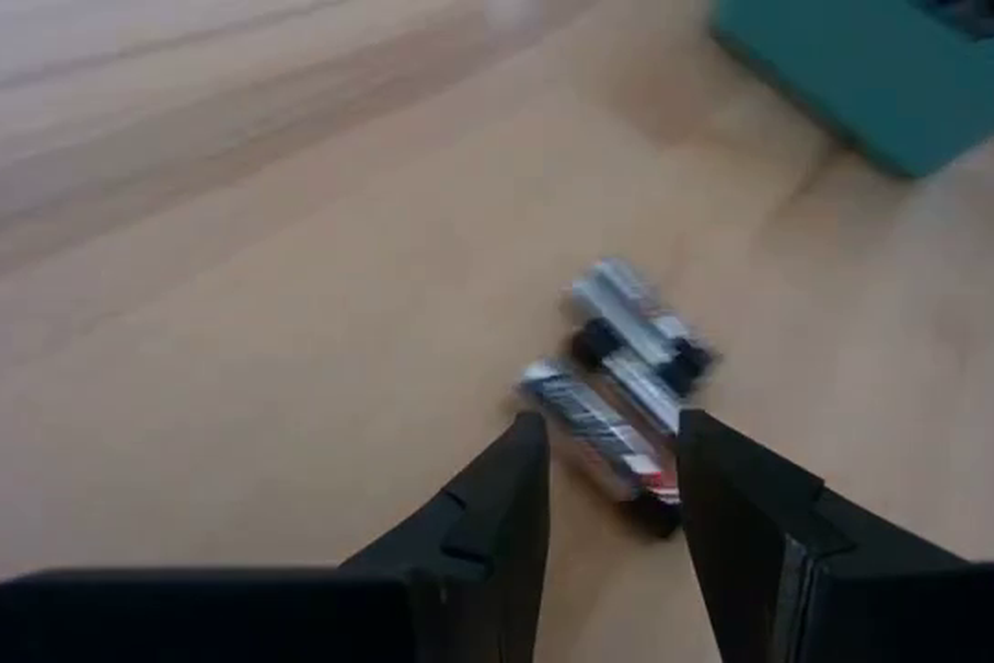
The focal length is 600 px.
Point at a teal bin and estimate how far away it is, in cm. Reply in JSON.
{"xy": [917, 89], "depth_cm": 24.3}
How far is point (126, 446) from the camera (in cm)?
11.0
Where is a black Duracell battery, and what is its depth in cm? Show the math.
Location: (619, 459)
Endpoints: (582, 468), (627, 422)
Span in the image = √((627 - 582)² + (468 - 422)²) = 64 px
Actual span ≈ 1.5 cm
Depth = focal length × actual span / span in the image = 600 × 1.5 / 64 = 14.1 cm
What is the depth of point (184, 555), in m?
0.105
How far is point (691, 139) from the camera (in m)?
0.234
